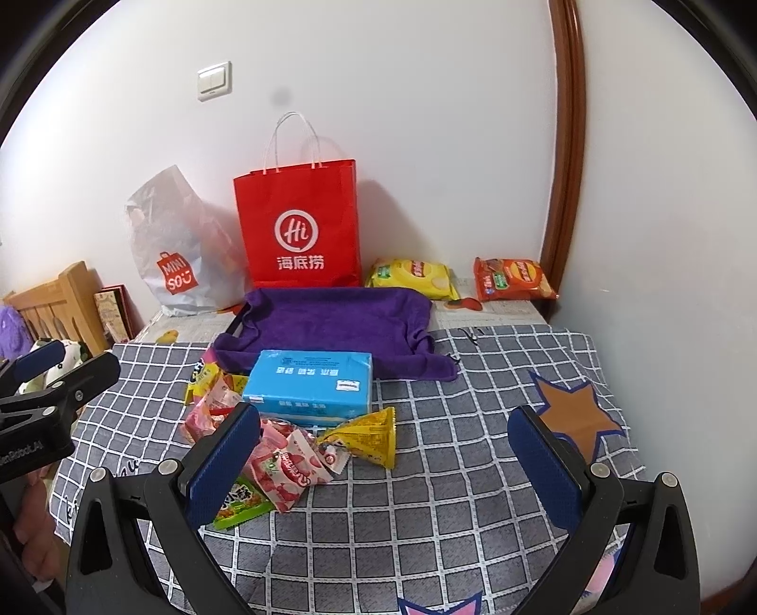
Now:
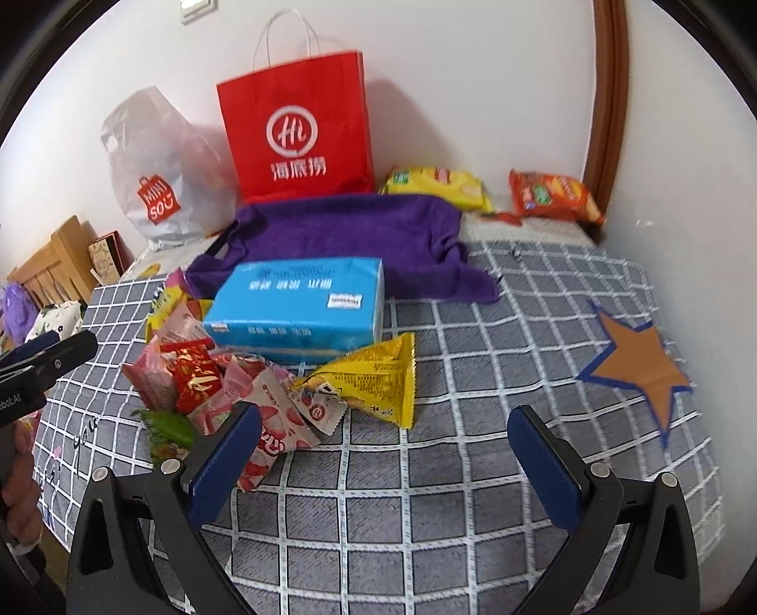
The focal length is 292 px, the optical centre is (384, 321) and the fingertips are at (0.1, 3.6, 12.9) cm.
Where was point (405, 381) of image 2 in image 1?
[389, 438]
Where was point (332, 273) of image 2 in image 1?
[337, 364]
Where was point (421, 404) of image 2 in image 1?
[400, 453]
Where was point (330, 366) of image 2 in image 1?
[340, 429]
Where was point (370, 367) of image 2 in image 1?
[366, 429]
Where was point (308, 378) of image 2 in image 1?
[326, 436]
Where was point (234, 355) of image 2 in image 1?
[269, 420]
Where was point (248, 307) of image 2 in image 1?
[278, 386]
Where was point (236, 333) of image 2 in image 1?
[269, 404]
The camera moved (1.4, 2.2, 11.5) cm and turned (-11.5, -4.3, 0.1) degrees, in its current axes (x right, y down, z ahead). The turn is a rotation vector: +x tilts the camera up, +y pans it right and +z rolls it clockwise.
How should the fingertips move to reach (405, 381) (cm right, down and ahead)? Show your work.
In image 1: (389, 438)
Lens distortion: small
Without the rotation = (389, 438) rotated by (11.5, 4.3, -0.1) degrees = (410, 375)
Disparity in y = 375 - 381 = -6 px, too small to triangulate
Depth by eye ~ 20.5 cm
Right of the camera = (x - centre x) * depth / focal length = (405 - 384) * 20.5 / 292 = 1.5 cm
Down from the camera = (y - centre y) * depth / focal length = (381 - 321) * 20.5 / 292 = 4.2 cm
Offset = (right, down, depth) - fingertips = (1.5, 4.2, 20.5) - (0.1, 3.6, 12.9) = (1.4, 0.6, 7.6) cm
Would closing now pinch that exact spot? no
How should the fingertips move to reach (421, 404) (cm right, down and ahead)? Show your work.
In image 1: (400, 453)
Lens distortion: too large to triangulate
Depth by eye ~ 22.3 cm
Right of the camera ~ 3.0 cm
Down from the camera ~ 6.5 cm
Offset = (right, down, depth) - fingertips = (3.0, 6.5, 22.3) - (0.1, 3.6, 12.9) = (2.9, 2.9, 9.4) cm
Would closing now pinch that exact spot? no
